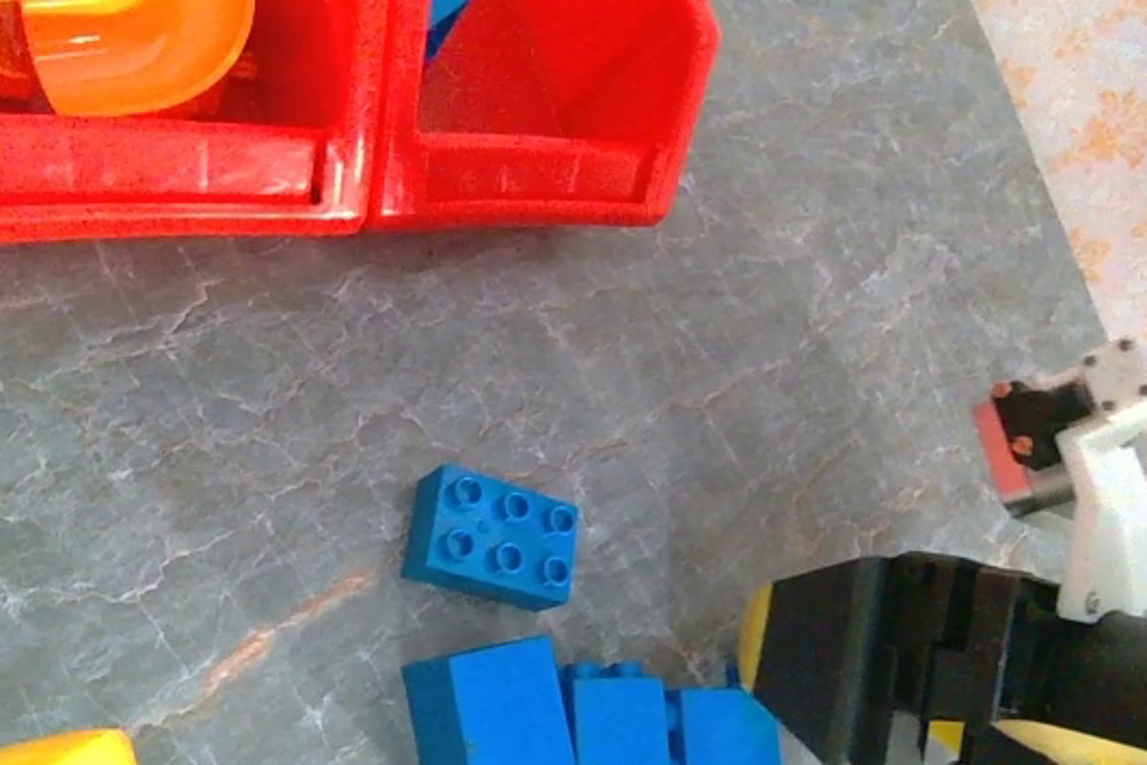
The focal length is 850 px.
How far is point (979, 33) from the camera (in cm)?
58.7
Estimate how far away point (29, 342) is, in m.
0.219
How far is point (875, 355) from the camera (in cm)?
41.0
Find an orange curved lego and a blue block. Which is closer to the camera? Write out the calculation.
Orange curved lego: pixel (132, 48), depth ≈ 22.0 cm
Blue block: pixel (489, 539), depth ≈ 25.0 cm
Comparison: 22.0 < 25.0
Closer: orange curved lego
